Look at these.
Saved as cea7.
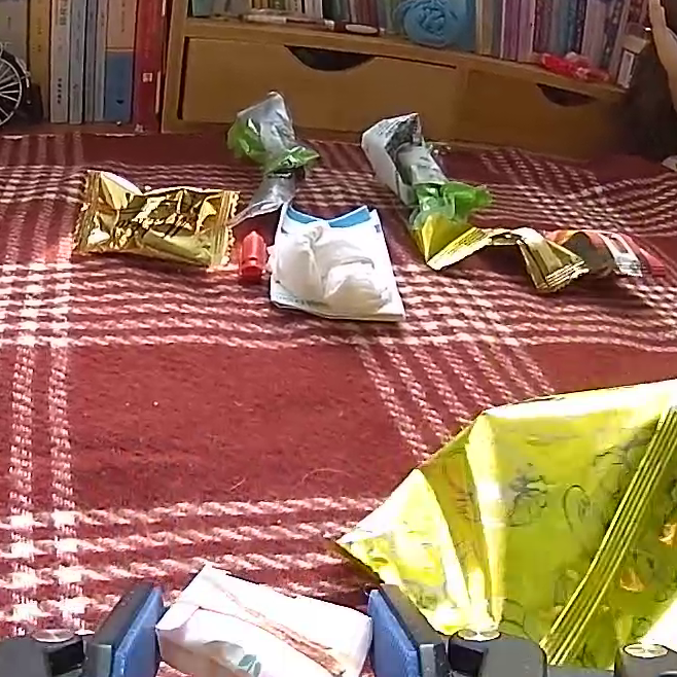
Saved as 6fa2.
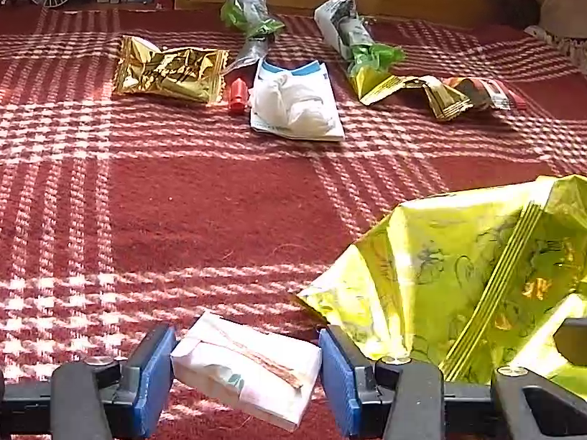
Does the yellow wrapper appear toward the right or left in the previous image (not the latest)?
Left.
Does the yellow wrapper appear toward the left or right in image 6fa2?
Left.
